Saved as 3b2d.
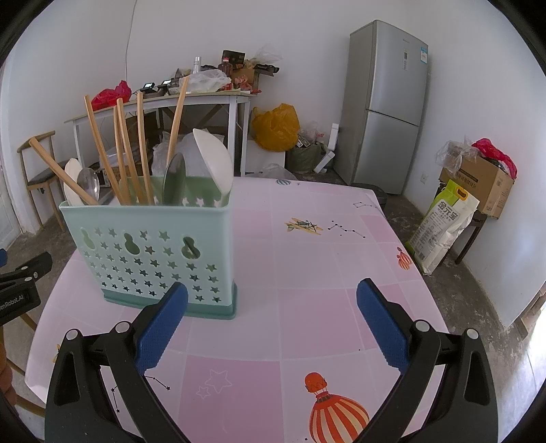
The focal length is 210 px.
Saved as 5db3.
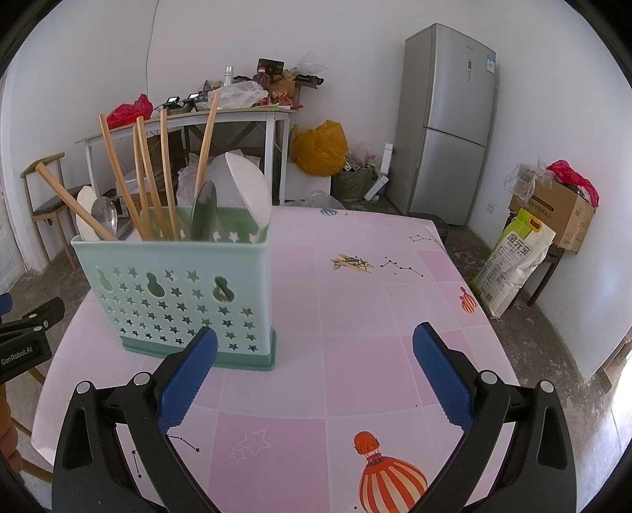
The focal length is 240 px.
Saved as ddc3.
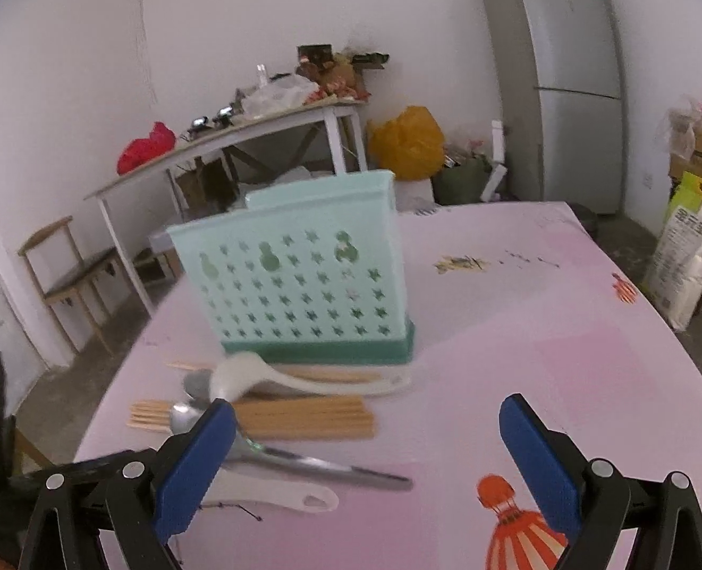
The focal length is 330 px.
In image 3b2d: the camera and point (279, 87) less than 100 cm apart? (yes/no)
No.
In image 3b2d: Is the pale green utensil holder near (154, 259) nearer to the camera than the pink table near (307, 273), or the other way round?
The pale green utensil holder sits closer.
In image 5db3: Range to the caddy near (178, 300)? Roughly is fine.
Roughly 17 cm from the viewpoint.
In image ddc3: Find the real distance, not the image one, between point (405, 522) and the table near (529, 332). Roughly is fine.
Best guess: 20 cm.
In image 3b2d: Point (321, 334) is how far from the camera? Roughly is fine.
Estimated at 22 cm.
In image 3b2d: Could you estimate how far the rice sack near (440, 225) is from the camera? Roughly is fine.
Maybe 88 cm.
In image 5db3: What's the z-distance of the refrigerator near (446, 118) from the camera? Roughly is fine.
Somewhere near 132 cm.
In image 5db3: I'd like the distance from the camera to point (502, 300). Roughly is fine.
Somewhere near 91 cm.
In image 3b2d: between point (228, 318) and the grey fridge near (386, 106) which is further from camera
The grey fridge near (386, 106) lies farther out.
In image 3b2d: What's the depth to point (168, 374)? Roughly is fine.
Approximately 15 cm.
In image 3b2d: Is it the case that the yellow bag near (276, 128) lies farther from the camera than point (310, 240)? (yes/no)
Yes.
